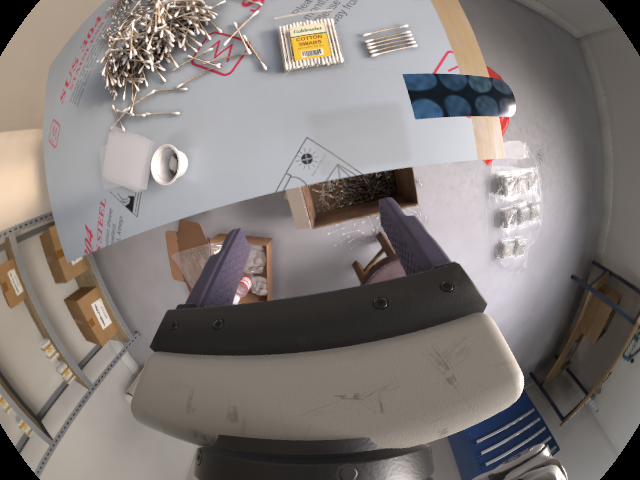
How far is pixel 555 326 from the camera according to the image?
1088 millimetres

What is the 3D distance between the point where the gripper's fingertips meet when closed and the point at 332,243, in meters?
0.720

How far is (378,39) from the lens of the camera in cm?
19.8

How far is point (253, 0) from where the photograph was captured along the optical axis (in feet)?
0.568

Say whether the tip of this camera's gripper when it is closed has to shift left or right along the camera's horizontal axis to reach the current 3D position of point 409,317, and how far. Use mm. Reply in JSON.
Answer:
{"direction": "right", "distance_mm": 30}

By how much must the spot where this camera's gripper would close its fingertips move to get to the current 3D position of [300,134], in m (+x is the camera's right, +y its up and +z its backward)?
(-0.017, 0.116, -0.092)

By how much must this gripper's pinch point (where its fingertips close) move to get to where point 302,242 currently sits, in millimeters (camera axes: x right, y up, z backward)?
(-62, -20, -719)

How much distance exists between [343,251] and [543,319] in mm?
1795

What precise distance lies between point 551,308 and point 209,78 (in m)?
2.273

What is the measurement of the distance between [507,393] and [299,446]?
0.044 metres

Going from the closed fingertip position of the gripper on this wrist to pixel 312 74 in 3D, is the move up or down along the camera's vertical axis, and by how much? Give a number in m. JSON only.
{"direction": "up", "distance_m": 0.192}

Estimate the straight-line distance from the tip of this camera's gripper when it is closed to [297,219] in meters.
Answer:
0.514

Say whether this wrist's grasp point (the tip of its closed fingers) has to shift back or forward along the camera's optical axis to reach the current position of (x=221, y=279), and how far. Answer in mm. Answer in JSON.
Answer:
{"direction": "back", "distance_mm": 42}

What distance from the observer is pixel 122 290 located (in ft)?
3.282

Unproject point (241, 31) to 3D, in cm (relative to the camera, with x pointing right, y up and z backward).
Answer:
(-10.7, 28.3, -19.3)

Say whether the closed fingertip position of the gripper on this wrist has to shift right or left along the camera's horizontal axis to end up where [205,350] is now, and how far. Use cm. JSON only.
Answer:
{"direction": "left", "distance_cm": 2.8}

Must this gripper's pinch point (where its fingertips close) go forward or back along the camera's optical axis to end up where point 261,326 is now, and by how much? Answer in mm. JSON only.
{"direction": "back", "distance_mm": 92}

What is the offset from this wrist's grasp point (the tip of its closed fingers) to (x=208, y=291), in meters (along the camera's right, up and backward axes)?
(-0.049, -0.035, 0.054)

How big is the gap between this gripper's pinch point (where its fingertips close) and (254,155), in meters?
0.157

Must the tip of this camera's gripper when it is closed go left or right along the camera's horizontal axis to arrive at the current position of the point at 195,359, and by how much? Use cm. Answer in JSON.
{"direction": "left", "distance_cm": 3.0}
